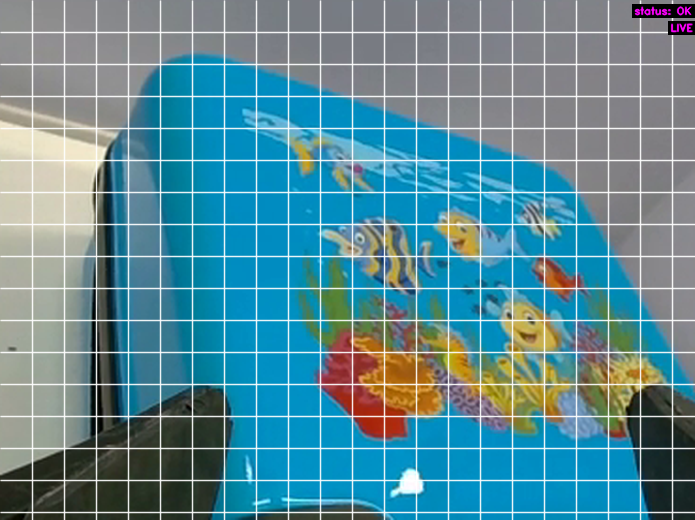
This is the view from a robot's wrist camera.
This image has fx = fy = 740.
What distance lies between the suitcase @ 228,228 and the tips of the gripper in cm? It's 25.2 centimeters.
